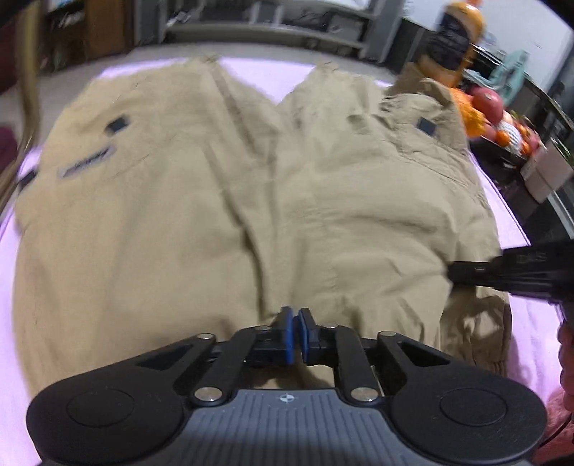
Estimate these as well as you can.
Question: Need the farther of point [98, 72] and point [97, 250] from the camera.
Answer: point [98, 72]

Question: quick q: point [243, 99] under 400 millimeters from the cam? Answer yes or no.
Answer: yes

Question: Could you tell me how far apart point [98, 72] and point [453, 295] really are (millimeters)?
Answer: 2038

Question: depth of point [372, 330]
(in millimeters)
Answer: 150

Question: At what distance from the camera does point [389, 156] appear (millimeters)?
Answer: 255

